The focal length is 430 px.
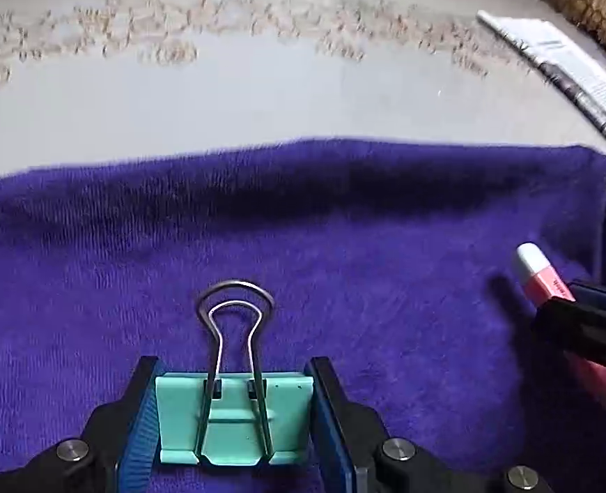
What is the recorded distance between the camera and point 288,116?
21.2 centimetres

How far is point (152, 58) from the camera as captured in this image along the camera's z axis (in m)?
0.221

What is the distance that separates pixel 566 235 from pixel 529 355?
0.248ft

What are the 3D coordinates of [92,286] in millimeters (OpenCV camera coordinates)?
(-70, 14, 132)

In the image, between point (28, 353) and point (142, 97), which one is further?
point (142, 97)

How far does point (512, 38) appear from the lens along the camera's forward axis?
1.139 ft

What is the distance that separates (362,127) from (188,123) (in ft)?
0.294

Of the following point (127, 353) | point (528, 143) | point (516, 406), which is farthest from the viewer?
point (528, 143)

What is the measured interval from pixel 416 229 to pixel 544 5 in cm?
280.6

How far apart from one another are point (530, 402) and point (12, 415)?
0.188 metres

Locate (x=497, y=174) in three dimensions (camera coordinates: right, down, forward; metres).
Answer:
(0.090, -0.032, 0.180)

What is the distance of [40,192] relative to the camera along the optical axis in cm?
11.8

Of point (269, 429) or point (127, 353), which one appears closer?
point (269, 429)

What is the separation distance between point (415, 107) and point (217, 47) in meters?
0.124

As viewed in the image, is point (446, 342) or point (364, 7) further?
point (364, 7)

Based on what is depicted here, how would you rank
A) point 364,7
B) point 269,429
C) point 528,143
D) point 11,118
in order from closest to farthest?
point 269,429 < point 11,118 < point 528,143 < point 364,7

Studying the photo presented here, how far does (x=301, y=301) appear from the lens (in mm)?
150

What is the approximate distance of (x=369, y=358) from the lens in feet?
0.472

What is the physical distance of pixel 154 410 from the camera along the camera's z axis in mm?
96

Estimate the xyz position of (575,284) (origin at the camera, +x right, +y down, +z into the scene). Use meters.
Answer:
(0.118, 0.015, 0.157)

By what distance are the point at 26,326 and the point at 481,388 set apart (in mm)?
164

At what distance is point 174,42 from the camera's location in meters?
0.234

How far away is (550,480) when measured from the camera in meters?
0.130
